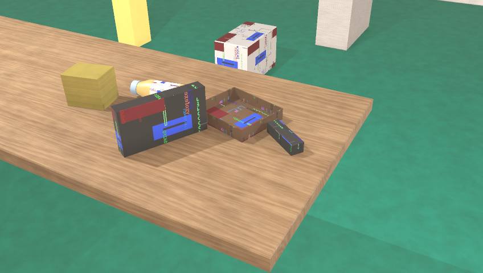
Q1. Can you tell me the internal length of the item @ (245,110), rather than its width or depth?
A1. Approximately 13 cm.

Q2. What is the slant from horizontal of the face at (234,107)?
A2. Approximately 0°.

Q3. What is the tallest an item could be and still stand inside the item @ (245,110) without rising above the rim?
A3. Approximately 2 cm.

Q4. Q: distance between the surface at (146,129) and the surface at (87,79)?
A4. Approximately 20 cm.

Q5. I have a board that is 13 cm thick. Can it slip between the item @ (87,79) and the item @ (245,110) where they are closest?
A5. Yep.

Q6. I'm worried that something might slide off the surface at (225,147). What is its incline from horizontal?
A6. Approximately 0°.

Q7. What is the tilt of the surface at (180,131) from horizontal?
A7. Approximately 90°.

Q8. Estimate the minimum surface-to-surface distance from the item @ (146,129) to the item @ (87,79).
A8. Approximately 16 cm.

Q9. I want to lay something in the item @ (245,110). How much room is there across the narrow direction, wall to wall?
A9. Approximately 11 cm.

